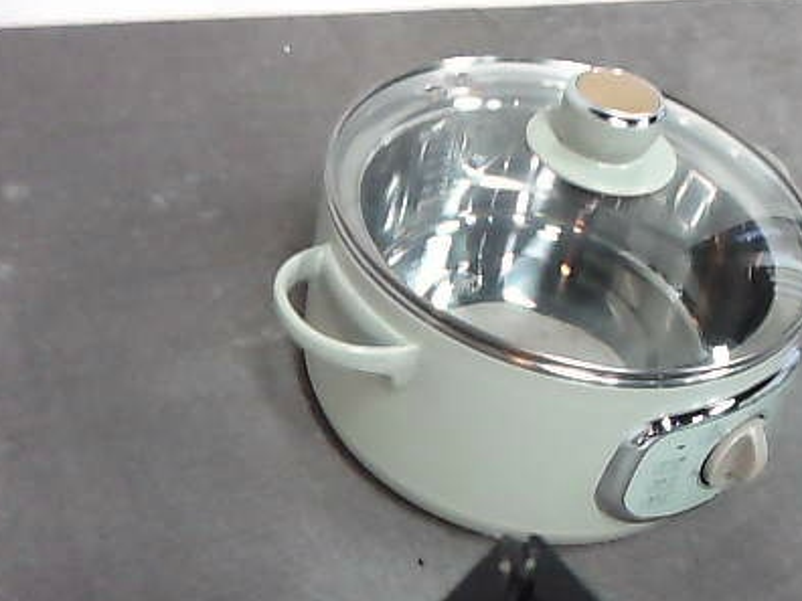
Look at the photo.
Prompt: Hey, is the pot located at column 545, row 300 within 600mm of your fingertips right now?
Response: Yep.

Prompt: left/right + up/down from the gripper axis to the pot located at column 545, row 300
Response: Right 16mm, down 76mm.

